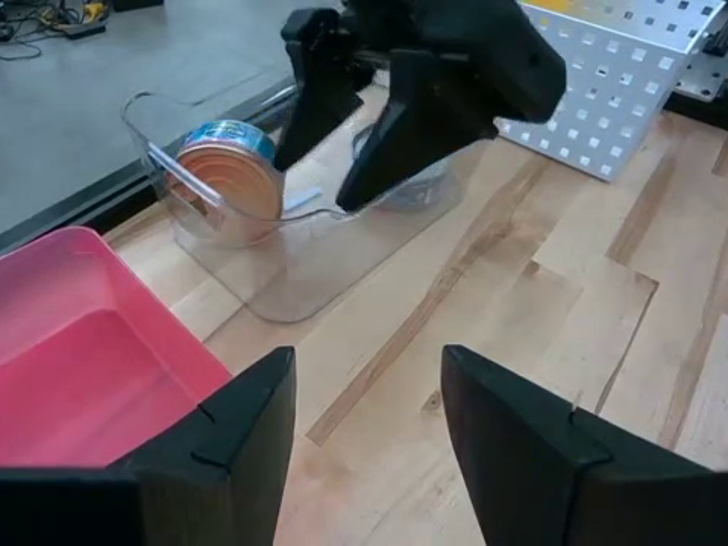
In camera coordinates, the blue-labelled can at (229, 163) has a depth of 300 mm.
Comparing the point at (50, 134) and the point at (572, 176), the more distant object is the point at (50, 134).
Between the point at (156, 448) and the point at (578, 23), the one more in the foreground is the point at (156, 448).
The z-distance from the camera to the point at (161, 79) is 2198 mm.
